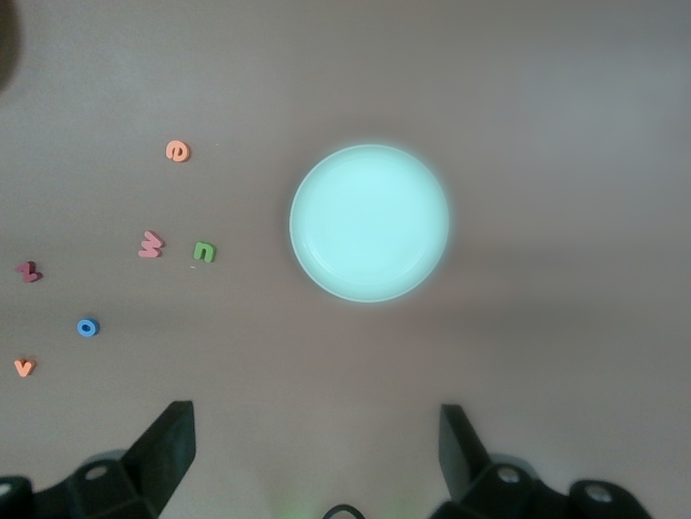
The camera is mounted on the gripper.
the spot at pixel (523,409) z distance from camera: 24.1 inches
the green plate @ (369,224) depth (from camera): 21.3 inches
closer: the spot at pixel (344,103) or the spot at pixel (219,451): the spot at pixel (344,103)
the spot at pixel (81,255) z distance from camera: 21.7 inches
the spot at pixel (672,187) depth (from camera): 21.2 inches
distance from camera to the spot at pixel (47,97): 19.8 inches
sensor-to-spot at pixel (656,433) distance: 24.5 inches
